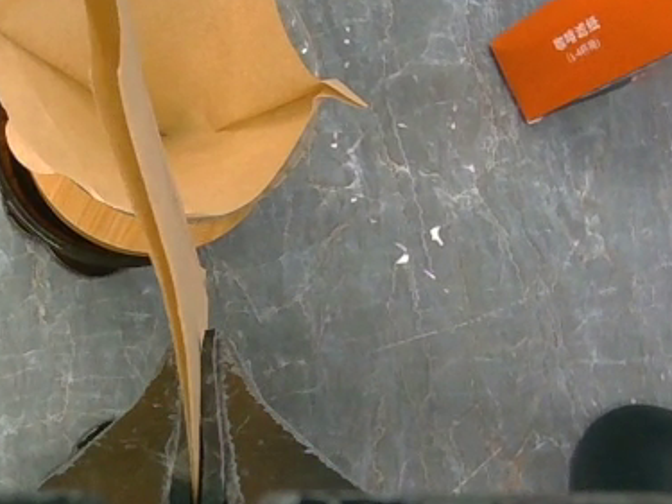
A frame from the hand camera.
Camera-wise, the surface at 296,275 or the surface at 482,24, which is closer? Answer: the surface at 296,275
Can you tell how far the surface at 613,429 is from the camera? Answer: 0.455 m
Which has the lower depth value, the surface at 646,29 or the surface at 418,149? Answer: the surface at 646,29
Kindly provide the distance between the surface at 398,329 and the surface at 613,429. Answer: 0.134 m
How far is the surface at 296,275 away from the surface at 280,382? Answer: 0.056 m
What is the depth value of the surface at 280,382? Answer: 0.396 m
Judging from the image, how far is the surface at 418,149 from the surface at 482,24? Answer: 0.092 m
